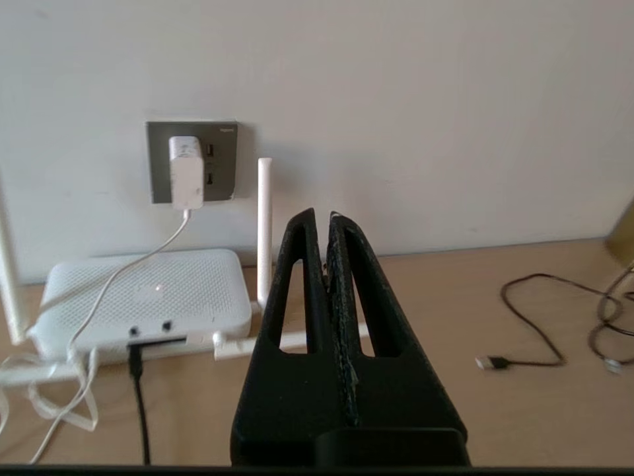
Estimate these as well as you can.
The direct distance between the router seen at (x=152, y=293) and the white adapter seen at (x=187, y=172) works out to 5.1 in.
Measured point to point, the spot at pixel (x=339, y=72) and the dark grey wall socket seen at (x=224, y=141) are 5.6 in apart.
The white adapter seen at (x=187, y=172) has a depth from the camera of 16.5 in.
